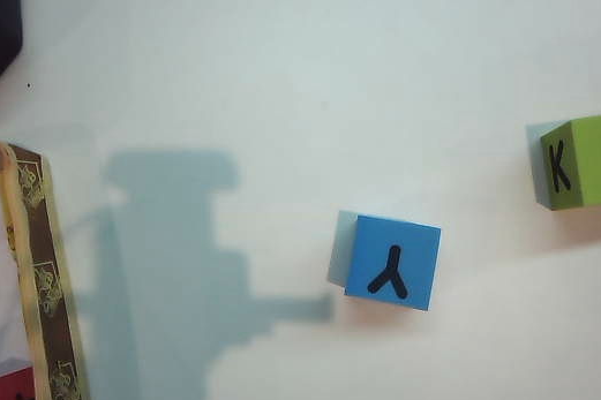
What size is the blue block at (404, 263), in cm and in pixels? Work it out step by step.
Real size ~ 4.9 cm
Edges: (352, 255), (434, 269)
Size in the image = sqrt((434 - 352)**2 + (269 - 255)**2) = 83 px
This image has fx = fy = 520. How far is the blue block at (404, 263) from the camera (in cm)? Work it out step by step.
Depth = focal length * real size / size in the image = 520 * 4.9 / 83 = 30.7 cm
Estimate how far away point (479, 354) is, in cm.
35.3
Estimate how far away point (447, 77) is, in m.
0.363
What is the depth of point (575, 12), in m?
0.353
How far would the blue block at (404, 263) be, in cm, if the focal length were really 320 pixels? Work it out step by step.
Depth = focal length * real size / size in the image = 320 * 4.9 / 83 = 18.9 cm
